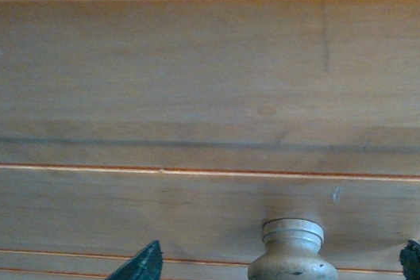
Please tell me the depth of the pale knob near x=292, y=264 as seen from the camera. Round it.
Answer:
0.08m
